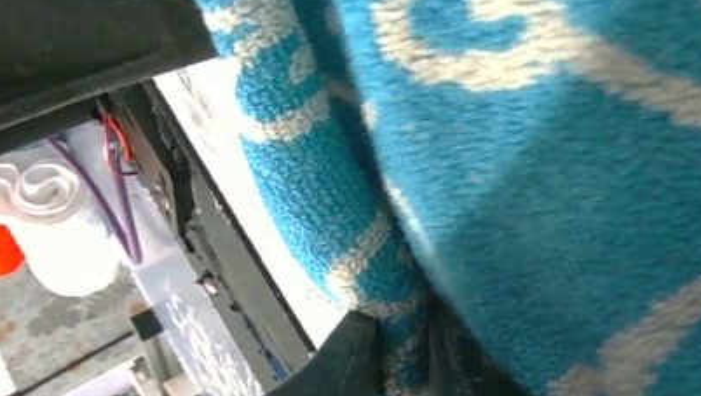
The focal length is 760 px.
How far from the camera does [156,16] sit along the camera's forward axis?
130 mm

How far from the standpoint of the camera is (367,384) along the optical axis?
0.357ft

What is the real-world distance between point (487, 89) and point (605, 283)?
29 mm

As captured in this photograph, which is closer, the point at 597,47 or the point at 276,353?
the point at 597,47

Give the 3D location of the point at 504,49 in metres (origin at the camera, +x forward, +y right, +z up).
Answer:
(0.090, 0.019, 0.018)

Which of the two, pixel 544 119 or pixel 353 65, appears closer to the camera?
pixel 544 119

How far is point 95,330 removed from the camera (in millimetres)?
2162

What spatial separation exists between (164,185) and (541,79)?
299mm

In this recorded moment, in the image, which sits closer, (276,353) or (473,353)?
(473,353)

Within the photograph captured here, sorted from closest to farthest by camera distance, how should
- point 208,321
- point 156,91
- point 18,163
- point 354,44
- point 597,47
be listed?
point 597,47
point 354,44
point 156,91
point 208,321
point 18,163

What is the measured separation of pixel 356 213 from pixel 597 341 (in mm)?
45

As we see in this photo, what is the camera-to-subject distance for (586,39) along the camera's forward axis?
81 millimetres

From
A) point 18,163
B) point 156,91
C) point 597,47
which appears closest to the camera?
point 597,47

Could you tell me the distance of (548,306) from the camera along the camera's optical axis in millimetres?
102

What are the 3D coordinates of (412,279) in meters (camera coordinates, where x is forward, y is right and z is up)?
(0.129, 0.011, -0.014)

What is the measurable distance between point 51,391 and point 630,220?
2316mm

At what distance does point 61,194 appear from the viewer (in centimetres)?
78.5

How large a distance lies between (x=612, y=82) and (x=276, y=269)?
21.4 cm

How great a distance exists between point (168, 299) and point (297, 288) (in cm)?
38.6

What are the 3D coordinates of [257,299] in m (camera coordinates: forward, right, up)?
(0.333, -0.040, -0.044)

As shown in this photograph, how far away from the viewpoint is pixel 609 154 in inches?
3.35

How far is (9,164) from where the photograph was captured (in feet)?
2.566

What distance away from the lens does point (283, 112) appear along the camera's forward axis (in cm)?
12.0
